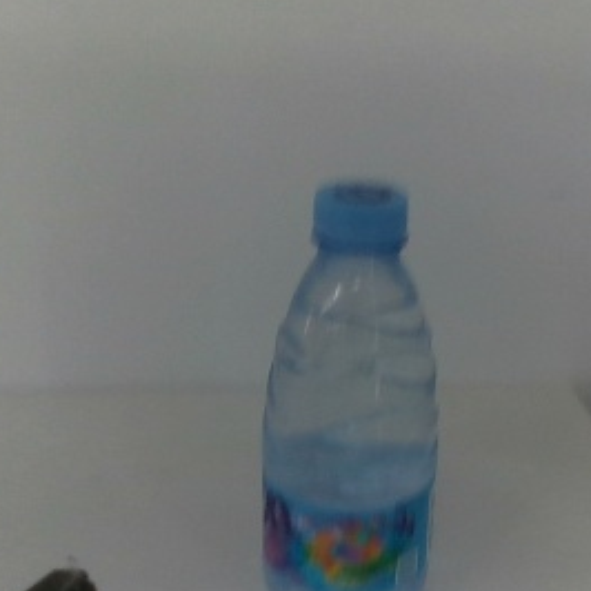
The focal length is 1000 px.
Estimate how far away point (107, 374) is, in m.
0.57
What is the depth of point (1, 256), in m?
0.53
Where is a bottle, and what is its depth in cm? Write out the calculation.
Position in the image: (349, 412)
Edge pixels: (267, 405), (436, 410)
Size in pixels = sqrt((436 - 267)^2 + (410 - 405)^2) = 169 px
Real size ≈ 6.1 cm
Depth = focal length * real size / size in pixels = 1000 * 6.1 / 169 = 36.1 cm
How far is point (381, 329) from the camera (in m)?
0.34
